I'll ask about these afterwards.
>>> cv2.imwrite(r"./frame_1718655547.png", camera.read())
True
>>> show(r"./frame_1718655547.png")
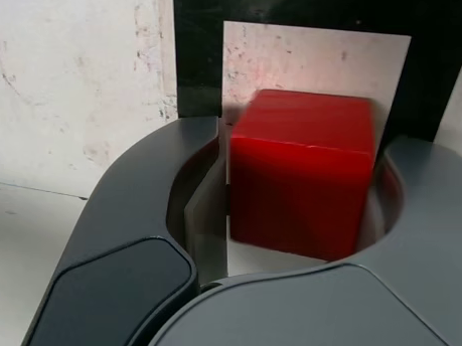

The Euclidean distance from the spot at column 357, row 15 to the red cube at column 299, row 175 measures 5.7 centimetres.
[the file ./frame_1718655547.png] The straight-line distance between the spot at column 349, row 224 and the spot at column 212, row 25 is 8.0 centimetres.
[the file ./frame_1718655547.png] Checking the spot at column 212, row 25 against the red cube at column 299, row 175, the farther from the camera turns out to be the spot at column 212, row 25.
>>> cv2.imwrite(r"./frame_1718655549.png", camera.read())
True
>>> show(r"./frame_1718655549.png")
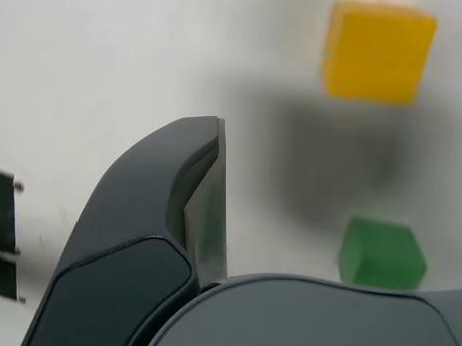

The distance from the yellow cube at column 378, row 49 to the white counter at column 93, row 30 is 15.9 centimetres.
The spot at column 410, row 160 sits 25.0 centimetres from the camera.
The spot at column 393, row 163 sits 25.2 centimetres from the camera.
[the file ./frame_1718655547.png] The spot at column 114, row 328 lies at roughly 6.2 centimetres from the camera.
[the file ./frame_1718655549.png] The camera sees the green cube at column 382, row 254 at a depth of 25.7 centimetres.
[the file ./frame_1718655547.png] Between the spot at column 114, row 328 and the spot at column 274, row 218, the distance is 6.5 centimetres.
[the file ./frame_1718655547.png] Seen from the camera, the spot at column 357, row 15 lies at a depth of 12.6 centimetres.
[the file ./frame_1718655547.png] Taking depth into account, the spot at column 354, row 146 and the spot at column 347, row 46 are 4.4 centimetres apart.
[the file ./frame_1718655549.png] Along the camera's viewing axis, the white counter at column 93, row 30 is 22.8 centimetres out.
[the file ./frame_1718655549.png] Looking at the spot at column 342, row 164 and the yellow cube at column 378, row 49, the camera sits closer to the yellow cube at column 378, row 49.
